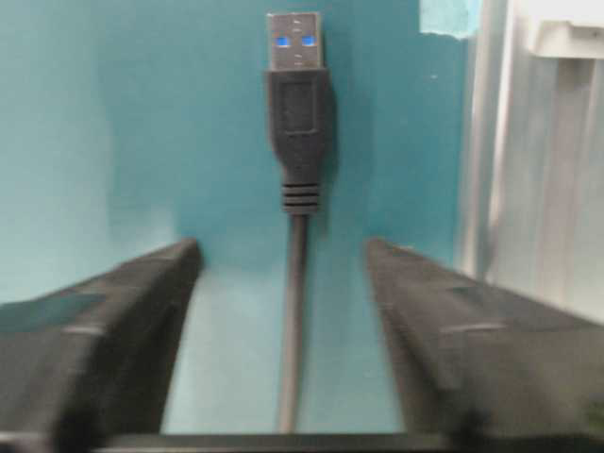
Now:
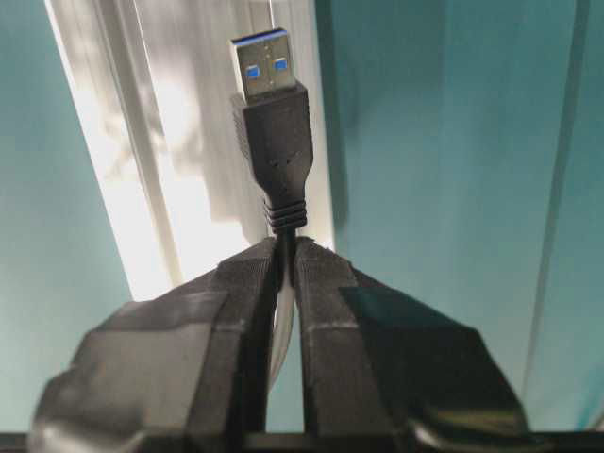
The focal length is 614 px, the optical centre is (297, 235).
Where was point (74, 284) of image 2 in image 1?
out of view
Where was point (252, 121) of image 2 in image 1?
moved
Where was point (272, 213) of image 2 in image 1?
moved
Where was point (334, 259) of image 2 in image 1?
on the gripper
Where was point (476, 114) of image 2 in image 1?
out of view
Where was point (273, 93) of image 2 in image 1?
moved
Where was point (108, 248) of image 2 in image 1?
out of view
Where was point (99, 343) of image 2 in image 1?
on the gripper
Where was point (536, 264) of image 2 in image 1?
out of view
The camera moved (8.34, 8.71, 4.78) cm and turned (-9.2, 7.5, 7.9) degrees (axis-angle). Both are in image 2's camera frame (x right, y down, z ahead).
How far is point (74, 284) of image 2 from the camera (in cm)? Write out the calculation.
Match in image 1: out of view, so can't triangulate
Depth ≈ 19.3 cm
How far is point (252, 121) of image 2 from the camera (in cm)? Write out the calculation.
Match in image 1: it moved, so can't triangulate
Depth ≈ 12.2 cm
